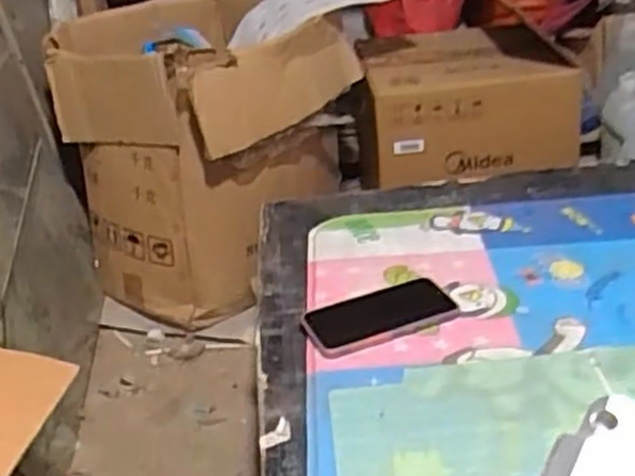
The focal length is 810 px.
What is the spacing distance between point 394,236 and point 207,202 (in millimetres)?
351

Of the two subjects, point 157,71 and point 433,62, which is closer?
point 157,71

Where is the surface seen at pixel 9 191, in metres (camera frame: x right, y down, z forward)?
(-0.493, -0.075, 1.299)

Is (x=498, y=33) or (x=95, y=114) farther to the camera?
(x=498, y=33)

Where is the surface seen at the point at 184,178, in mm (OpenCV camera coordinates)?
(-198, -89, 1211)

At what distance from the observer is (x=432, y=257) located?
95.0 centimetres

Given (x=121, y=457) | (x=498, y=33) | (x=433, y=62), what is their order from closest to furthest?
(x=121, y=457) → (x=433, y=62) → (x=498, y=33)

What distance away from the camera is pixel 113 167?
4.224ft

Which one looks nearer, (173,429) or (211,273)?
(173,429)

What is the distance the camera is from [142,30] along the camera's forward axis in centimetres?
125.9

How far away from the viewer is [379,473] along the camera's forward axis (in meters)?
0.67

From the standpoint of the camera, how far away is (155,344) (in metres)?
1.34

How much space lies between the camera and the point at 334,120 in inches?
51.41

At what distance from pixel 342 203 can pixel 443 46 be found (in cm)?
55.0

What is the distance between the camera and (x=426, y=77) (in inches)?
54.70

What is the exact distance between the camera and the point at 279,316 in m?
0.88

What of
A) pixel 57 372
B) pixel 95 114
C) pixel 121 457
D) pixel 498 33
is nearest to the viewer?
pixel 57 372

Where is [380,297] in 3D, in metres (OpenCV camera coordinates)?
(0.068, 0.063, 0.877)

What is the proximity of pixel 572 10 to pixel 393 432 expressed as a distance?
1.36 metres

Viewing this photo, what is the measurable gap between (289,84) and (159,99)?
0.636 ft

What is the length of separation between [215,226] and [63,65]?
1.163 feet

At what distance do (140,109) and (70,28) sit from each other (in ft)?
0.89

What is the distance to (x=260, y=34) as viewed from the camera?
132.7 centimetres
